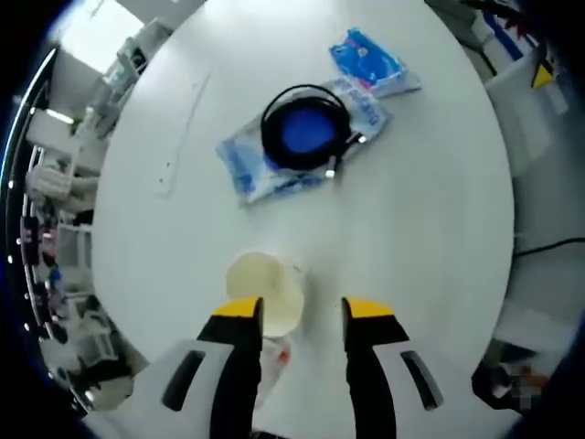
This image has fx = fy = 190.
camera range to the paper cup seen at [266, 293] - 14.6 centimeters.
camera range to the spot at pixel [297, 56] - 26.0 centimeters.
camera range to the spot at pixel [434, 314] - 17.2 centimeters.
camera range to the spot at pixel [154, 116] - 35.2 centimeters.
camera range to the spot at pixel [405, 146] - 20.4 centimeters.
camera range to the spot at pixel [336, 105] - 21.4 centimeters.
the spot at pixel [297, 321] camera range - 13.4 centimeters.
